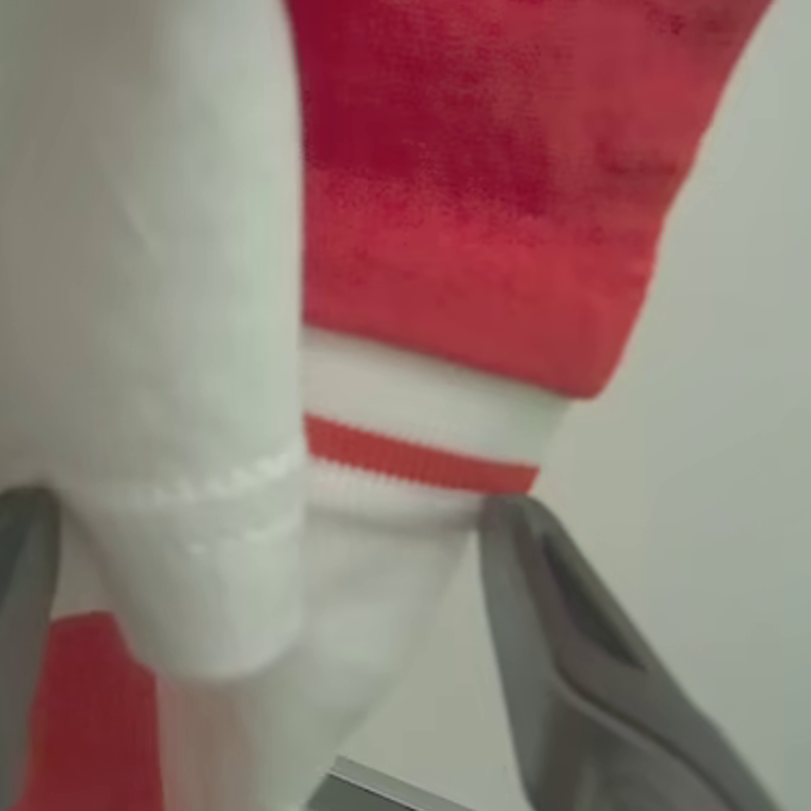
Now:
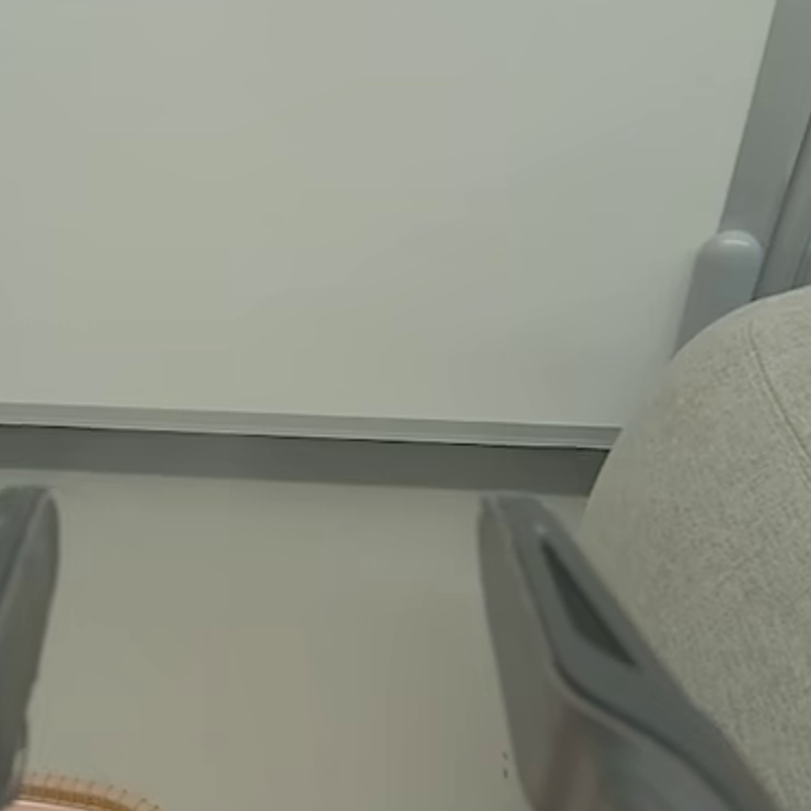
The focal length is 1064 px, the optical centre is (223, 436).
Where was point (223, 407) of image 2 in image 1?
[477, 810]
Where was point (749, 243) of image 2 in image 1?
out of view
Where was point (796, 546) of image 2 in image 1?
out of view
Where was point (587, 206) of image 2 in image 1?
out of view
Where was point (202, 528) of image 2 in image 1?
out of view
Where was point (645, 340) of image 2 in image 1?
out of view
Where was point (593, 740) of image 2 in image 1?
on the gripper
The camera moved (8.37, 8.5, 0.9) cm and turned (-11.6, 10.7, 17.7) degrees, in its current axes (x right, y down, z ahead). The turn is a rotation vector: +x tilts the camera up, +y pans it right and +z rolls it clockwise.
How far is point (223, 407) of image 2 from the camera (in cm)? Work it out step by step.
Same point in image 1: (477, 810)
Lens distortion: small
Without the rotation = (477, 810) rotated by (11.6, -10.7, -17.7) degrees = (332, 518)
Disparity in y = 518 − 407 = 111 px
Pixels from centre = 518 − 436 = 82 px
Depth = (focal length × move down − pixels from centre × move ahead) / disparity = (1064 × 8.5 − 82 × 0.9) / 111 = (9044 − 73.8) / 111 = 8970.2 / 111 = 80.8 cm
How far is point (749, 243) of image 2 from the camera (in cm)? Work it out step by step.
Same point in image 1: out of view, so can't triangulate
Depth by eye ≈ 66.9 cm
